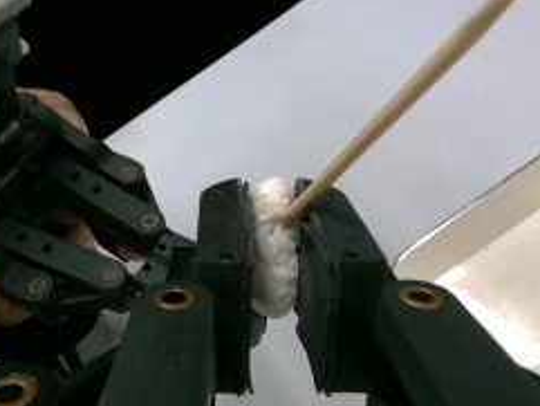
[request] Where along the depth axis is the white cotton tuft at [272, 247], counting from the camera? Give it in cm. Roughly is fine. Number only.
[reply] 10
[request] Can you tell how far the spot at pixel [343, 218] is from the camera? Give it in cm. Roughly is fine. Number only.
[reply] 9
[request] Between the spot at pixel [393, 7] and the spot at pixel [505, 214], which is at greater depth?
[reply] spot at pixel [393, 7]
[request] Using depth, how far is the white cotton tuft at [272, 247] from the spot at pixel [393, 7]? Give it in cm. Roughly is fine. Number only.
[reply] 34
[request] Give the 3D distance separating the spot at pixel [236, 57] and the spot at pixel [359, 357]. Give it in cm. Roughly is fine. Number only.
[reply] 42
